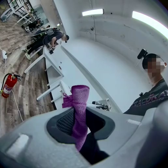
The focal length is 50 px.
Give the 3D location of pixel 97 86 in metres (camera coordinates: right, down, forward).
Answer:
(0.356, 0.075, 1.318)

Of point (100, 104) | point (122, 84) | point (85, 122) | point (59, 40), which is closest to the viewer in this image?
point (85, 122)

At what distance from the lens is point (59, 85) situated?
91.1 cm

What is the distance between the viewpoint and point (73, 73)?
163.1 centimetres

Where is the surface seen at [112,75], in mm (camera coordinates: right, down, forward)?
(796, -235, 1279)

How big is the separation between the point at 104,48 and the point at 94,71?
1363 millimetres

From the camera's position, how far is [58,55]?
2.318 m

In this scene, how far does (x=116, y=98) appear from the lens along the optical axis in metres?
1.033

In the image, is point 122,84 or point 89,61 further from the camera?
point 89,61

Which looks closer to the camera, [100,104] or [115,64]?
[100,104]

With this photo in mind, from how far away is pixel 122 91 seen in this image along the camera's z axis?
107.2cm

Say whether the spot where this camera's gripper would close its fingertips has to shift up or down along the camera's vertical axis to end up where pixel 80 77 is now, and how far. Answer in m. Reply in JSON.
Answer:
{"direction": "up", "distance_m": 0.249}

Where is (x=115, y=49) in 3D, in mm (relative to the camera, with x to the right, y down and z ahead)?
(1356, -1441, 1675)

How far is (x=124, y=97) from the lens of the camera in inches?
39.83

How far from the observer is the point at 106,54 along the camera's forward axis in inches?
64.65

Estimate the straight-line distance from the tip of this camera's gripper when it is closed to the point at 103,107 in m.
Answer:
0.165

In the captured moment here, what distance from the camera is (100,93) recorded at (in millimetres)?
1229

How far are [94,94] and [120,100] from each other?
0.630 metres

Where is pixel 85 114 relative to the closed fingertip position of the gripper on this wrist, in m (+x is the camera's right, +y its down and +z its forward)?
(0.008, 0.013, -0.016)

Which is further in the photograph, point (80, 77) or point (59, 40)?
point (59, 40)

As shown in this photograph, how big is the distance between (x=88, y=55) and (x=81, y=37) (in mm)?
2347

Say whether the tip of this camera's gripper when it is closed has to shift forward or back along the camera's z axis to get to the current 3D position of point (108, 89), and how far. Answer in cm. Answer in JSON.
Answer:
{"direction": "forward", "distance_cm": 103.7}

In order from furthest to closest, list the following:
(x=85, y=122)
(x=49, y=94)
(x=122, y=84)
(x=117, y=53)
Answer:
(x=117, y=53), (x=49, y=94), (x=122, y=84), (x=85, y=122)

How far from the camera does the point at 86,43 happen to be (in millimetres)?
2203

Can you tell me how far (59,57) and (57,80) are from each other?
1.470 meters

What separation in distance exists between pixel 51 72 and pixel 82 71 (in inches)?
54.19

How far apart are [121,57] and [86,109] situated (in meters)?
2.272
